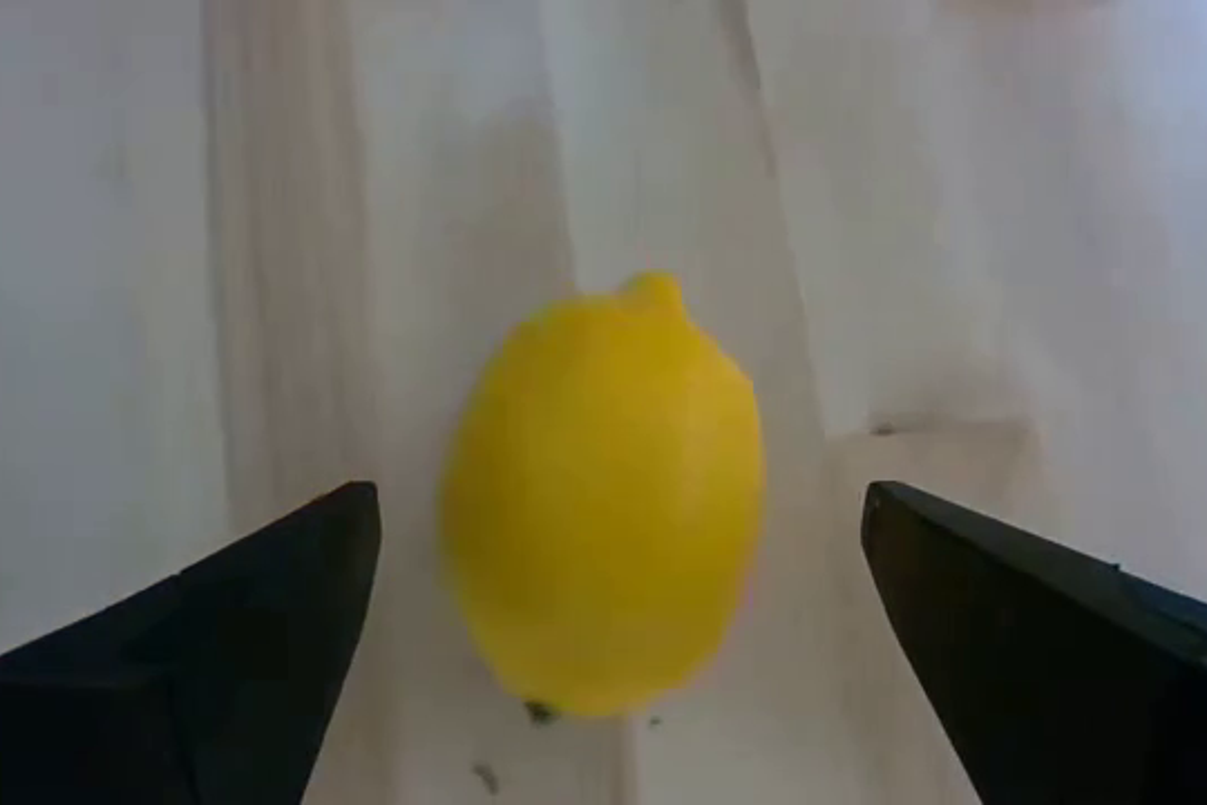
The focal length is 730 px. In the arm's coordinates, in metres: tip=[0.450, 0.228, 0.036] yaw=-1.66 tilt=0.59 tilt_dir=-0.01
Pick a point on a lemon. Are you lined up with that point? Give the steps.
Lemon: at (604, 493)
Where the gripper would land: (641, 521)
Error right in the picture ~ -0.005 m
Error up in the picture ~ 0.004 m
Picture right, in the arm's axes = (cos(yaw), sin(yaw)) = (cos(-1.66), sin(-1.66)) = (-0.089, -0.996)
Picture up, in the arm's axes = (-sin(yaw), cos(yaw)) = (0.996, -0.089)
Move = error right * picture right + error up * picture up = -0.005 * (-0.089, -0.996) + 0.004 * (0.996, -0.089) = (0.004, 0.005) m
New position = tip + move = (0.450, 0.228) + (0.004, 0.005) = (0.454, 0.233) m
Length of the move = sqrt(0.004**2 + 0.005**2) = 0.006 m
Lined up (within 0.02 m)? 0.006 < 0.02, so yes
